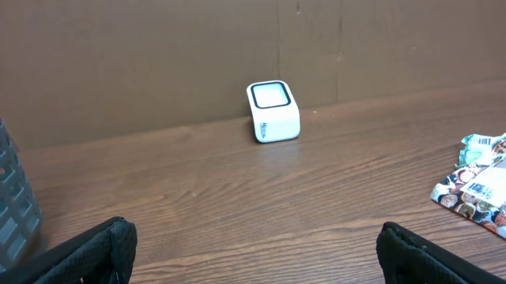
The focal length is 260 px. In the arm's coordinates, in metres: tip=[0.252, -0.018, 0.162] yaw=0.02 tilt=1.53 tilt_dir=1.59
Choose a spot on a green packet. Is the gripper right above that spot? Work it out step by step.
Green packet: at (485, 147)
Where the gripper would land: below the image
Error right in the image ≈ 0.334 m
Error up in the image ≈ 0.259 m
Image right, in the arm's axes = (cos(yaw), sin(yaw)) = (cos(0.02), sin(0.02)) = (1.000, 0.020)
Image up, in the arm's axes = (-sin(yaw), cos(yaw)) = (-0.020, 1.000)
Move = error right × image right + error up × image up = 0.334 × (1.000, 0.020) + 0.259 × (-0.020, 1.000) = (0.329, 0.266) m
New position = tip + move = (0.252, -0.018) + (0.329, 0.266) = (0.581, 0.248) m
Length of the move = √(0.329² + 0.266²) = 0.423 m
Lined up (within 0.02 m)? 0.423 ≥ 0.02, so no
